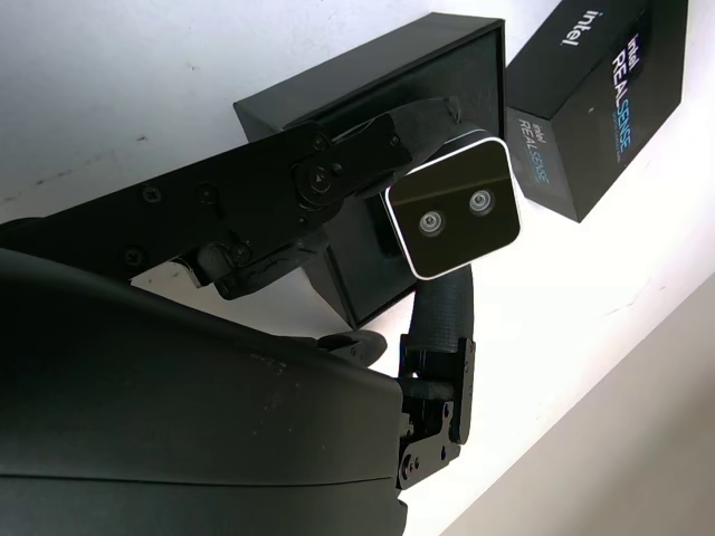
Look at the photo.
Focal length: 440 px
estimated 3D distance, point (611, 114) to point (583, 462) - 50.4 centimeters
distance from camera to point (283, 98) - 13.1 centimeters
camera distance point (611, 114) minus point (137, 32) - 8.5 centimeters
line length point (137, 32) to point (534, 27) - 16.7 centimeters
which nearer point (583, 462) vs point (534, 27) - point (534, 27)
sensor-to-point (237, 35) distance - 12.8 centimeters
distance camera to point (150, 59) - 11.9 centimeters
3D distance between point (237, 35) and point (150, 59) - 2.6 centimeters
